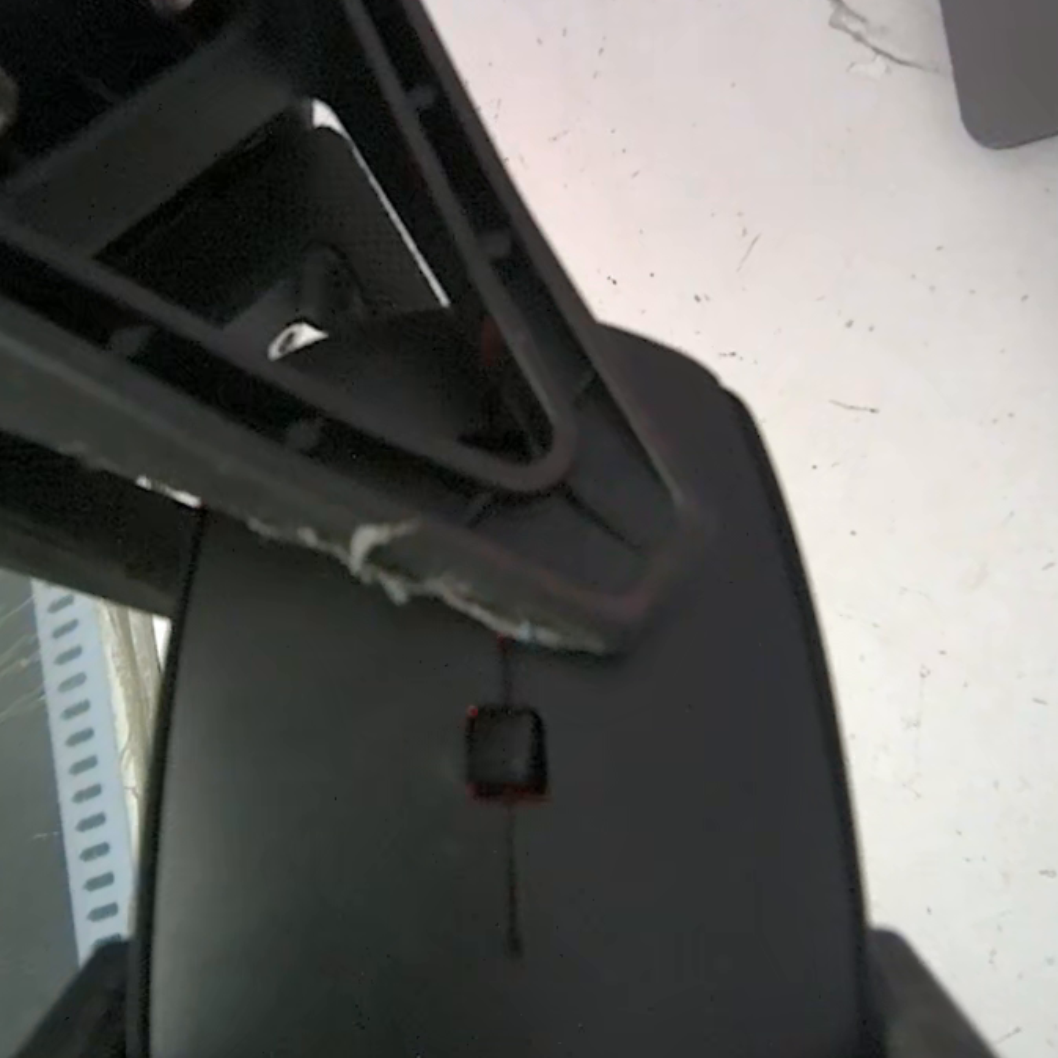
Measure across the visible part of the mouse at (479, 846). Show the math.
Real size: about 5.4 cm
Opposite edges: (146, 846), (855, 846)
Size in the image = 855 - 146 = 709 px
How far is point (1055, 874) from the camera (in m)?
0.264
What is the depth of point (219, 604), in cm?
8.9
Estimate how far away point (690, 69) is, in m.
0.346
